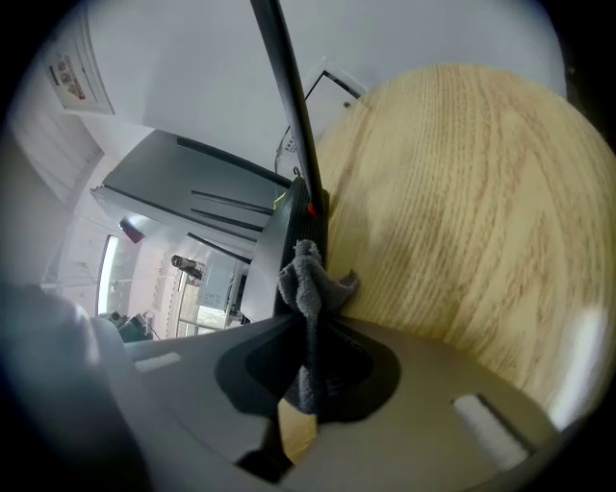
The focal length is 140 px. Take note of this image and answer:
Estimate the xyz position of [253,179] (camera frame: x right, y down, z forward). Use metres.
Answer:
(-0.279, -0.316, 0.658)

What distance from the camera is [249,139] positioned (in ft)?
1.305

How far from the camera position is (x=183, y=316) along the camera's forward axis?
3382 millimetres

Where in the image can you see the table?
(461, 210)

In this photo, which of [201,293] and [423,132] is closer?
[423,132]

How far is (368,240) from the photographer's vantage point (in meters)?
0.099

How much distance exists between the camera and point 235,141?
1.340 ft

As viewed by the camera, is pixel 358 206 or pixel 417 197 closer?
pixel 417 197

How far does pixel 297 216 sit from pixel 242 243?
17.92 inches

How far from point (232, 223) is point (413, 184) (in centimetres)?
34.6

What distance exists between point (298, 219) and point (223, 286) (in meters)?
1.226

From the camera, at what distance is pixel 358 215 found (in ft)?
0.383

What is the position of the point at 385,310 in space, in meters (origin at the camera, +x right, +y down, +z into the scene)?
(0.041, 0.037, 0.069)

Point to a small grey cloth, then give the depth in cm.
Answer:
(310,288), 10.3 cm

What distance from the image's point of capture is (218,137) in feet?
1.286

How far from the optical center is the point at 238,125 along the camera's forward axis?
1.129 ft

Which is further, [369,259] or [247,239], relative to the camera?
[247,239]

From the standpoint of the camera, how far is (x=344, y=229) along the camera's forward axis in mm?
129

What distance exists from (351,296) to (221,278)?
1.232m
